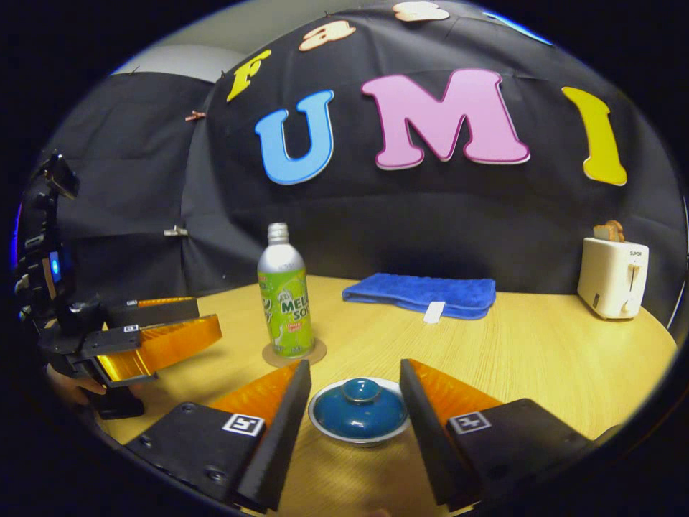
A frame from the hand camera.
Along the viewing direction, how far away is the spot at pixel [408, 339]? 34.0 cm
Please report the distance between the lens and the spot at pixel [201, 116]. 89.9 cm
What's the 3D distance the spot at pixel [237, 332] to the spot at pixel [469, 264]? 55.5 cm
